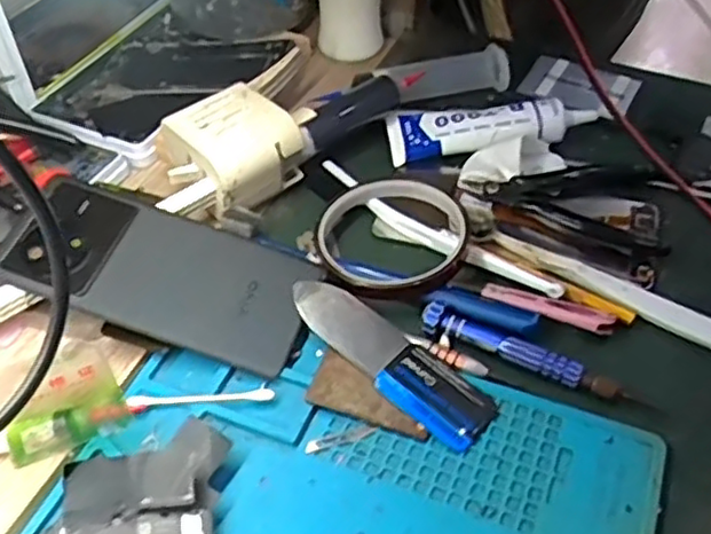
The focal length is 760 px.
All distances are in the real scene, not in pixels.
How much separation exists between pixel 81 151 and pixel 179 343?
7.50 inches

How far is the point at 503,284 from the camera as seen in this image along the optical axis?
1.387ft

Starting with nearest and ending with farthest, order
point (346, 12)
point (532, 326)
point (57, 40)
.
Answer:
1. point (532, 326)
2. point (346, 12)
3. point (57, 40)

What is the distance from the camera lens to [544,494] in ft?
1.11

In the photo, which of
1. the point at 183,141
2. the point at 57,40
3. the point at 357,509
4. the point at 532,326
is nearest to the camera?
the point at 357,509

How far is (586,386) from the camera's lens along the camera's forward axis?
1.215 ft

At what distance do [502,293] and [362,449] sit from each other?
115 millimetres

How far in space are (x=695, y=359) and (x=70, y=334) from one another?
0.33m

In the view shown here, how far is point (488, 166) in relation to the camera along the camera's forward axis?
483 mm

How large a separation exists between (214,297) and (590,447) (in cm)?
20.0

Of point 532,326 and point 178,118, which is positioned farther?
point 178,118

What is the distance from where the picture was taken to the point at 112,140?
0.50m

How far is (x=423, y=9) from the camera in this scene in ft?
2.00

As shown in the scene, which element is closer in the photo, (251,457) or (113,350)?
(251,457)

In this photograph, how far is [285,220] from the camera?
46.9 cm

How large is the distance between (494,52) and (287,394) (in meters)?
0.32

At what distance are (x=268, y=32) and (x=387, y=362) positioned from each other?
312 mm

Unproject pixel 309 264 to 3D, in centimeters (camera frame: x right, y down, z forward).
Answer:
(-2.5, -0.2, 41.6)

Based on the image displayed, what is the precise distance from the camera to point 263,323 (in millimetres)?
390

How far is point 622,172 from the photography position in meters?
0.49

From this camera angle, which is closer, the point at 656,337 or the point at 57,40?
the point at 656,337

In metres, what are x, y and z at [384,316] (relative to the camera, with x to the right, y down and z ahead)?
(0.015, 0.026, 0.397)

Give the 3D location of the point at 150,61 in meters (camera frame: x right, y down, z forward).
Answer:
(-0.155, -0.155, 0.572)
